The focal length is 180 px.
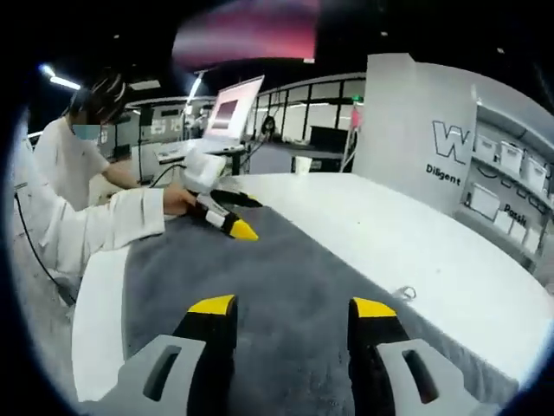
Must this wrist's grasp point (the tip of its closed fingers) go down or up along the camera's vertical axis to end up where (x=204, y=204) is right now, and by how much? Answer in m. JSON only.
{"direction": "up", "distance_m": 0.074}

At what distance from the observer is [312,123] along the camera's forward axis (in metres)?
4.063

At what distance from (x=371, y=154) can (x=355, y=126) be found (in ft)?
1.586

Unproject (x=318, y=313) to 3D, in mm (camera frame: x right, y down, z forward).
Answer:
(38, 114, 191)

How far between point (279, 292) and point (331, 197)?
440 millimetres

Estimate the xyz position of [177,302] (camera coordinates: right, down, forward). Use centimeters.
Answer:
(-12.9, 10.3, 17.0)

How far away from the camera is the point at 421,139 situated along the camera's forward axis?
182.6cm

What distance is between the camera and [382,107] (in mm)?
2086

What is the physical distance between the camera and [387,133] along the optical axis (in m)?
2.169

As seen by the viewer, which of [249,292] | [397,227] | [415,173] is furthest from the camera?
[415,173]

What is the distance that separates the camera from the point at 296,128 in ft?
14.941

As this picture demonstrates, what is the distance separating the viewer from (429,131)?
1690 millimetres

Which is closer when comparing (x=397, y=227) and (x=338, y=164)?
(x=397, y=227)

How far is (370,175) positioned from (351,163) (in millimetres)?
365

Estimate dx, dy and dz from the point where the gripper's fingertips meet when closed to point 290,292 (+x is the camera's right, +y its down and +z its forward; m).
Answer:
(-0.007, 0.042, 0.090)

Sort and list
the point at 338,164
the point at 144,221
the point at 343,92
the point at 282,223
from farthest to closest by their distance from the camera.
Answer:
1. the point at 343,92
2. the point at 338,164
3. the point at 282,223
4. the point at 144,221

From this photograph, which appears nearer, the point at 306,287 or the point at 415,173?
the point at 306,287

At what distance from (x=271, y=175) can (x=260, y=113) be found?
6229mm

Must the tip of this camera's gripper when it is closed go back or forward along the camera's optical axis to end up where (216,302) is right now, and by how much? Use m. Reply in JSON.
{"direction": "back", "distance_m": 0.033}

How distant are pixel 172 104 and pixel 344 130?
5370 millimetres

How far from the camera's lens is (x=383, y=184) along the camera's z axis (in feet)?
7.921

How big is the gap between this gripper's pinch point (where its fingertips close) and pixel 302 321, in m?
0.080

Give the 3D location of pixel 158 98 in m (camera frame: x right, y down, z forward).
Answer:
(-4.068, -3.727, 3.839)

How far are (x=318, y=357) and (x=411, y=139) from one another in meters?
2.733

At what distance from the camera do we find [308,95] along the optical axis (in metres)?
3.926

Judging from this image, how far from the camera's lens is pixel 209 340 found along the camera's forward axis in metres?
0.062

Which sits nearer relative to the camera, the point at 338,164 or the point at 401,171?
the point at 401,171
